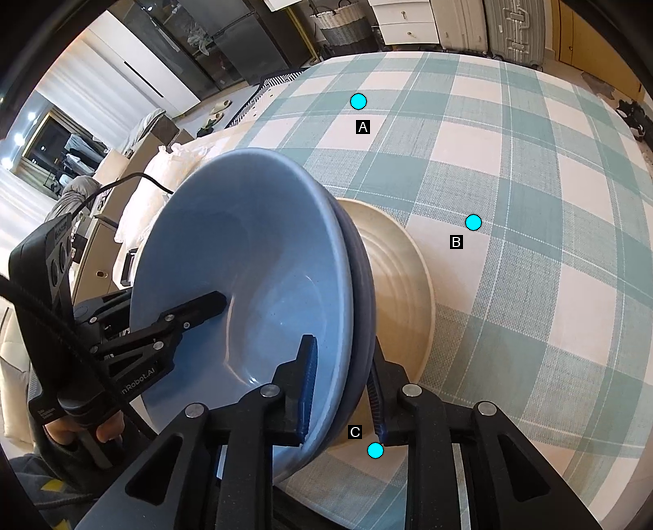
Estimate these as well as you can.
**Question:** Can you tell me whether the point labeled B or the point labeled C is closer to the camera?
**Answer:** The point labeled C is in front.

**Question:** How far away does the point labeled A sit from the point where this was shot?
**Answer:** Around 33.5 cm.

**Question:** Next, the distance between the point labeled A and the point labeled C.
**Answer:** Approximately 46.9 cm.

